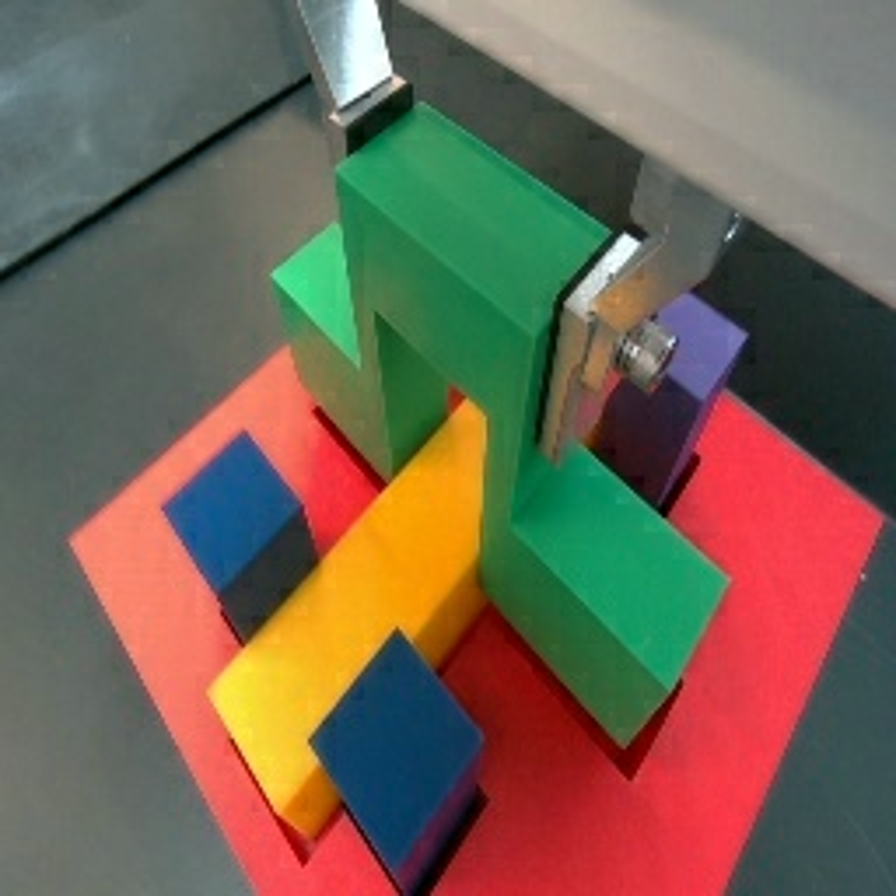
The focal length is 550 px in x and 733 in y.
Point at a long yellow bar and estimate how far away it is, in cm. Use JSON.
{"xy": [407, 565], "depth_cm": 17.5}
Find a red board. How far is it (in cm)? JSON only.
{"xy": [796, 544], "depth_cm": 20.8}
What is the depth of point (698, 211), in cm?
8.6
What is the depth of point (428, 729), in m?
0.129
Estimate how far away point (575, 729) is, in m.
0.180
